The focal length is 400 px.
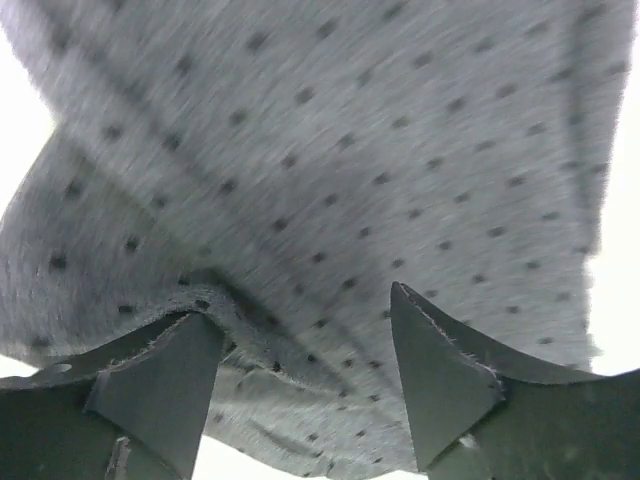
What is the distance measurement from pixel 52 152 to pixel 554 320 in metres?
0.200

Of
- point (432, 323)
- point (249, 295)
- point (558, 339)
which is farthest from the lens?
point (558, 339)

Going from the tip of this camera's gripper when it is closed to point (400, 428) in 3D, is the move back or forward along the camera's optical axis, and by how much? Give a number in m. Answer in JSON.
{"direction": "forward", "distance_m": 0.038}

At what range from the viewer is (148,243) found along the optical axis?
120 millimetres

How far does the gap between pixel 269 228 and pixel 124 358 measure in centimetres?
6.4

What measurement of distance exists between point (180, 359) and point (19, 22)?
9.3cm

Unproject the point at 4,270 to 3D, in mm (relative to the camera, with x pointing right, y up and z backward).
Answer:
(-87, -8, -107)

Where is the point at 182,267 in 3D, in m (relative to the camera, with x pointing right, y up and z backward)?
(-0.044, -0.008, -0.126)

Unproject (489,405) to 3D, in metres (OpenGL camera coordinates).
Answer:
(0.026, -0.026, -0.062)

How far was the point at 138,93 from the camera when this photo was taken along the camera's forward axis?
11.0cm

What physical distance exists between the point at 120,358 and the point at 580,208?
17.4 cm

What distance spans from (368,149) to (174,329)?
0.083 meters

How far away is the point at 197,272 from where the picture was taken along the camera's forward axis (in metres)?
0.128

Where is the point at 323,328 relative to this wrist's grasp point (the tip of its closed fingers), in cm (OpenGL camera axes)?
(0.6, -1.4, -0.5)

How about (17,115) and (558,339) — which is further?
(558,339)

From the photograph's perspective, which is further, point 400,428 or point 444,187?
point 400,428

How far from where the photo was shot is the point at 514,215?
0.160 m

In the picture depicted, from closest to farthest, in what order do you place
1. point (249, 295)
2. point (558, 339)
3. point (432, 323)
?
point (432, 323), point (249, 295), point (558, 339)

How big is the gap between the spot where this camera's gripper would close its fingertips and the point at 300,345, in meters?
0.021

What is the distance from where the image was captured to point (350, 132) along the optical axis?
13.1 centimetres

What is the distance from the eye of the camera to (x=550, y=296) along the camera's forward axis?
17.2cm

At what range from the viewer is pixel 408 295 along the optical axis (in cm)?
12.7

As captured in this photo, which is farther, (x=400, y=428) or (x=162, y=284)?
(x=400, y=428)

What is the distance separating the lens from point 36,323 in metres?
0.111

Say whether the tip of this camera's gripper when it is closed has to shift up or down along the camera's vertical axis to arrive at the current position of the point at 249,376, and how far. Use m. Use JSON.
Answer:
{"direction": "down", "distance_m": 0.032}

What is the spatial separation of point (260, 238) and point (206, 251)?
18mm

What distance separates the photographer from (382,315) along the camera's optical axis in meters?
0.158
